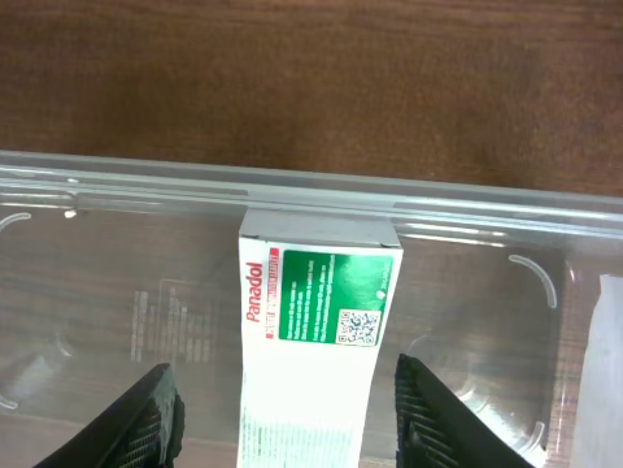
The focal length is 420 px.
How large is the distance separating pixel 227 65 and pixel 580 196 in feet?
0.587

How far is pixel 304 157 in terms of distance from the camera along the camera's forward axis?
8.05 inches

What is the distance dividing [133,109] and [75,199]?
0.053m

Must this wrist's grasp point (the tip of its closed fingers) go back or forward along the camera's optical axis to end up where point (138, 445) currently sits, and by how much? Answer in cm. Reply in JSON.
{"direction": "back", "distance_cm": 2.3}

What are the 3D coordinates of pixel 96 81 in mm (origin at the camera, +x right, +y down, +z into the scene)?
(-108, -77, 200)

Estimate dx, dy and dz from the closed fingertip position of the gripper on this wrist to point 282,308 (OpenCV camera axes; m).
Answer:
(0.000, -0.010, 0.044)

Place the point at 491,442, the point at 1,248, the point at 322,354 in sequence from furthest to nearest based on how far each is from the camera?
the point at 1,248
the point at 322,354
the point at 491,442

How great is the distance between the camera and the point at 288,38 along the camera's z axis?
204 mm

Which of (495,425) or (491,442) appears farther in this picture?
(495,425)

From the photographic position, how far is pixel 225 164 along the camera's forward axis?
203 mm

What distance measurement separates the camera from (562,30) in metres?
0.209

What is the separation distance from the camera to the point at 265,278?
0.438 ft

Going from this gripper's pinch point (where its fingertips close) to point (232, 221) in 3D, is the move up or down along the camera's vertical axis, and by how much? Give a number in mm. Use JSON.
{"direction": "up", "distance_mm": 40}

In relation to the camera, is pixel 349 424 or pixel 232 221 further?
pixel 232 221

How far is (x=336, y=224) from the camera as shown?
13.9 centimetres

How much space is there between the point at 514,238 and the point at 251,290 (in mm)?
137

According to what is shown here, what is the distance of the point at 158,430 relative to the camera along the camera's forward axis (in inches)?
3.25

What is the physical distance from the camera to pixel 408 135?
0.207m

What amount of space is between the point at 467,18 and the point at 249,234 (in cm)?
15.8

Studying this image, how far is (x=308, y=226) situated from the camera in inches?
5.36

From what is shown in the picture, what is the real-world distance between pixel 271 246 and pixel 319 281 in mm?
19

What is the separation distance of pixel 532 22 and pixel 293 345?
18.7 centimetres

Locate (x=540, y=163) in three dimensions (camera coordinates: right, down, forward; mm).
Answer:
(107, -33, 209)

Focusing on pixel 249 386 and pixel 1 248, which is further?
pixel 1 248

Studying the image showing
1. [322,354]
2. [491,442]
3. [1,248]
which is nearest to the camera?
[491,442]

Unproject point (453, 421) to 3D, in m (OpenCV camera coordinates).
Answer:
(0.022, 0.030, 0.069)

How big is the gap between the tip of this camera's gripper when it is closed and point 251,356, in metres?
0.054
